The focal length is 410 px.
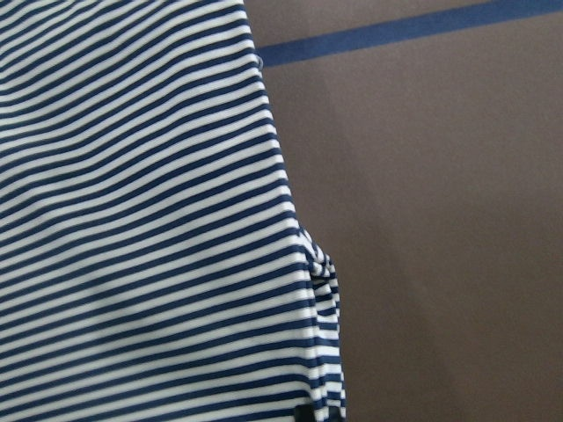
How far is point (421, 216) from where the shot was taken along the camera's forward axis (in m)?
0.173

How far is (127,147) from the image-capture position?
0.170 metres

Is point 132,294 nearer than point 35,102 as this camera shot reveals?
Yes

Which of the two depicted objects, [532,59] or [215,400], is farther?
[532,59]

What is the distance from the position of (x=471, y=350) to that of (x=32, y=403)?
18.1 cm

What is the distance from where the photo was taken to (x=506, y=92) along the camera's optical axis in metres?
0.173

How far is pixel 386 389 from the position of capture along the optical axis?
6.67 inches

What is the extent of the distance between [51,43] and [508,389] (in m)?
0.247

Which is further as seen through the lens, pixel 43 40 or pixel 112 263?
pixel 43 40

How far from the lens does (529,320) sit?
0.166 metres

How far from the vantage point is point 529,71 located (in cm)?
17.2

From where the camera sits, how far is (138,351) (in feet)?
0.514

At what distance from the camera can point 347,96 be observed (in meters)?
0.179

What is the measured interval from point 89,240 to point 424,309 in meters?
0.142

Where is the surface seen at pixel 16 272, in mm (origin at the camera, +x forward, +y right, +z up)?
(175, -115, -27)

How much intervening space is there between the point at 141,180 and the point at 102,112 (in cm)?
3.8

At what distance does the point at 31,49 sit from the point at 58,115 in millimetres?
36

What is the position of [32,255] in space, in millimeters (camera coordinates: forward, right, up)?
(173, -107, -20)

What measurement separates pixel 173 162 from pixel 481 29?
14.3cm

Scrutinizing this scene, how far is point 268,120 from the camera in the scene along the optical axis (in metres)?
0.153

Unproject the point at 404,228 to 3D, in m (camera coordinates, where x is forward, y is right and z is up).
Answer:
(0.173, 0.052, -0.008)
